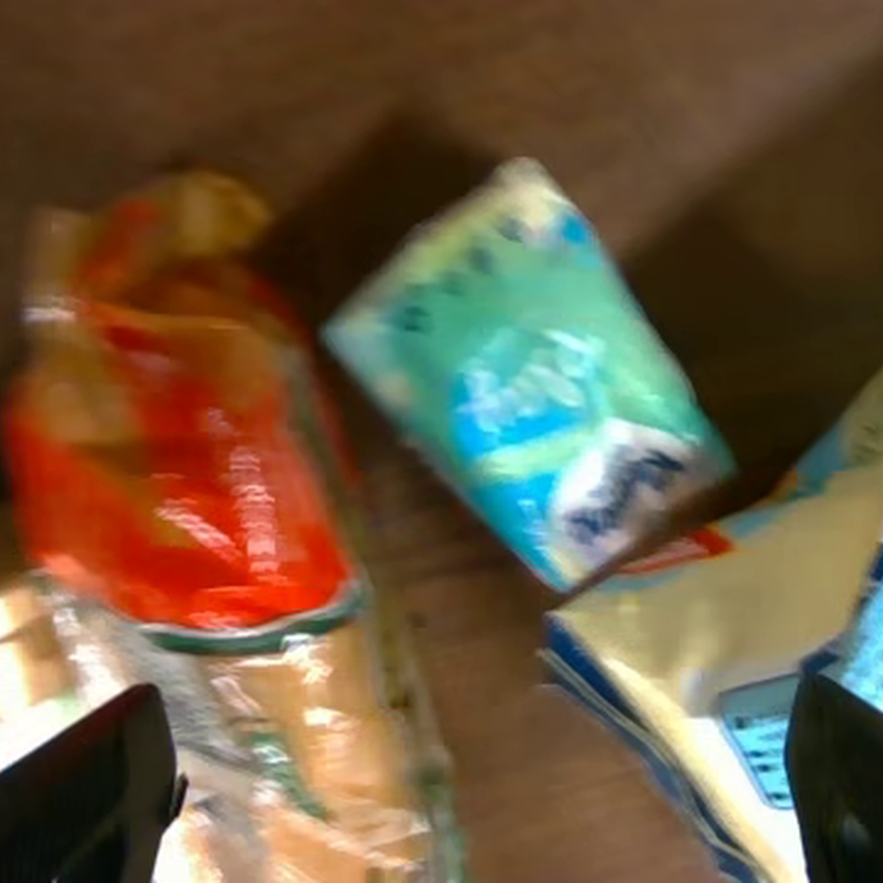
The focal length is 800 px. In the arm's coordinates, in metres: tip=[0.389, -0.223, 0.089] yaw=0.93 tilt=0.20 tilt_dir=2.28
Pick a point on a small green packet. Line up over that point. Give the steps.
Small green packet: pixel (521, 403)
Where the gripper would land: (466, 520)
Gap right in the picture ≈ 0.009 m
Gap up in the picture ≈ 0.026 m
Picture right, in the arm's axes = (cos(yaw), sin(yaw)) = (cos(0.93), sin(0.93)) = (0.598, 0.802)
Picture up, in the arm's axes = (-sin(yaw), cos(yaw)) = (-0.802, 0.598)
Move = gap right * picture right + gap up * picture up = 0.009 * (0.598, 0.802) + 0.026 * (-0.802, 0.598) = (-0.015, 0.023) m
Target = tip + move = (0.389, -0.223) + (-0.015, 0.023) = (0.374, -0.200) m
Length of the move = sqrt((-0.015)^2 + 0.023^2) = 0.027 m
Lined up to begin with (within 0.02 m)? 0.027 >= 0.02, so no
